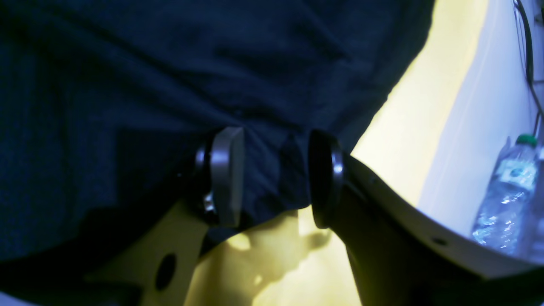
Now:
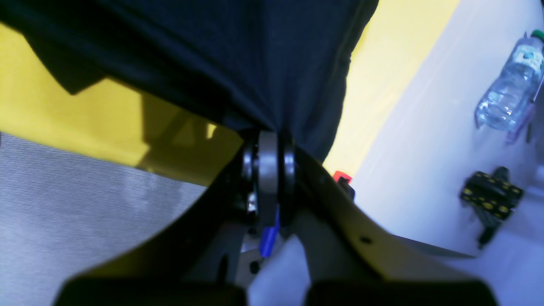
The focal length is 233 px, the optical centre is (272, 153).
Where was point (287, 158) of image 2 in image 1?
moved
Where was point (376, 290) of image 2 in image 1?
on the gripper
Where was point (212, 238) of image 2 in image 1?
on the gripper
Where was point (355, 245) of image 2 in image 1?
on the gripper
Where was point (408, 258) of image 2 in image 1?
on the gripper
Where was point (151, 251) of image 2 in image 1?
on the gripper
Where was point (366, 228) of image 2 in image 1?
on the gripper
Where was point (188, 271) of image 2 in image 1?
on the gripper
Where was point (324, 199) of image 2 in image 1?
on the gripper
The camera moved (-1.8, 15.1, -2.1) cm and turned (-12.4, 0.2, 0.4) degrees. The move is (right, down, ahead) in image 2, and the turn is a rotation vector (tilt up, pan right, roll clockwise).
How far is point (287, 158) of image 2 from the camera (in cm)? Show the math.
In image 1: it moved, so can't triangulate
Estimated depth: about 9.3 cm
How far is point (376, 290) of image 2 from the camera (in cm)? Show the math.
In image 1: it moves with the camera, so can't triangulate
Estimated depth: about 3.7 cm
